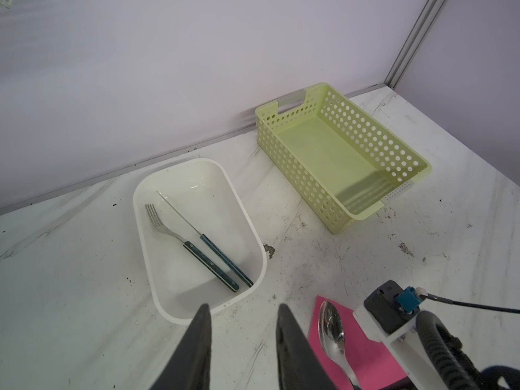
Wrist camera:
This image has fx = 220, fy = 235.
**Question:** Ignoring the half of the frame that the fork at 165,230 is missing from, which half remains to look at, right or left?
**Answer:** Left.

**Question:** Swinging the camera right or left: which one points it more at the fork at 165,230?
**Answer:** Left.

